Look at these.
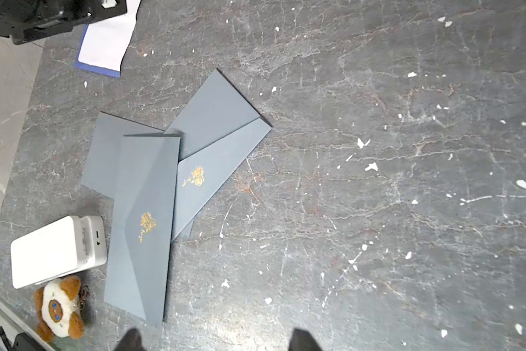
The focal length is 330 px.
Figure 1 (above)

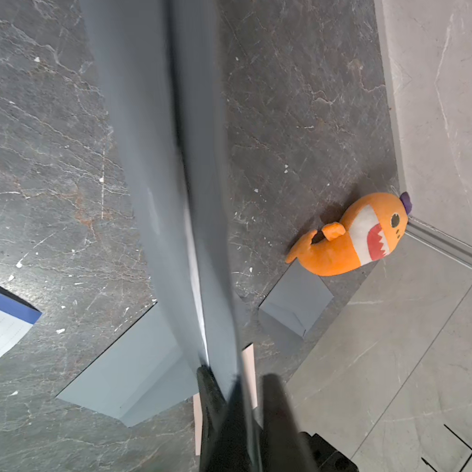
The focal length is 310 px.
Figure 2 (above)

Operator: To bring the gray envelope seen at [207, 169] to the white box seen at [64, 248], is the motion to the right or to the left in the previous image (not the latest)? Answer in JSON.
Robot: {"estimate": "left"}
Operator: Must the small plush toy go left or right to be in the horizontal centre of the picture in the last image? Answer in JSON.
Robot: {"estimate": "left"}
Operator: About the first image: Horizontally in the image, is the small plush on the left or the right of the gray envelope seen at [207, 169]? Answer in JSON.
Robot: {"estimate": "left"}
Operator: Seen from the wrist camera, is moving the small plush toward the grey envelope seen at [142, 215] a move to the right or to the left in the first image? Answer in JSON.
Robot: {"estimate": "right"}
